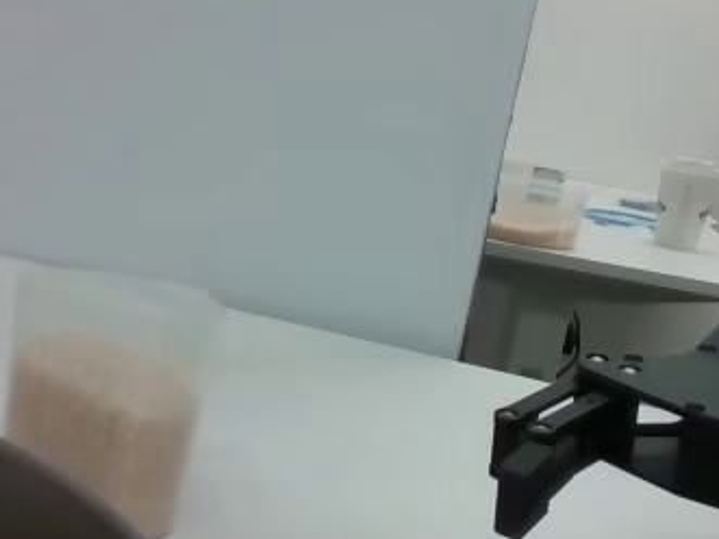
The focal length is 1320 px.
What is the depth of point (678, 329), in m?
1.634
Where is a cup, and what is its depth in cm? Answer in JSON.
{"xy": [691, 181], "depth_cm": 180.0}
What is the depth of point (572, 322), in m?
1.644
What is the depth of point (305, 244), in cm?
78.5
